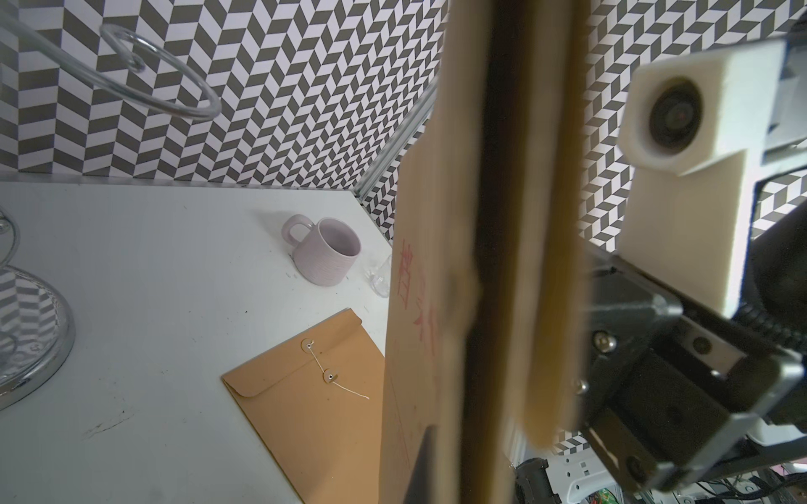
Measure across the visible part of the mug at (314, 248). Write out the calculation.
True size: about 11.6 cm
Edge pixels: (299, 272), (335, 219)
Size in the image = sqrt((335 - 299)^2 + (272 - 219)^2) = 64 px
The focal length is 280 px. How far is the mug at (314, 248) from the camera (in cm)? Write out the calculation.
Depth = focal length * true size / size in the image = 280 * 11.6 / 64 = 50.8 cm
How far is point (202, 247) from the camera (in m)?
0.430
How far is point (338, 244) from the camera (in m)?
0.569
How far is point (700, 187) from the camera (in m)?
0.097
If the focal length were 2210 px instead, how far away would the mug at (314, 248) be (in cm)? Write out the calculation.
Depth = focal length * true size / size in the image = 2210 * 11.6 / 64 = 400.6 cm
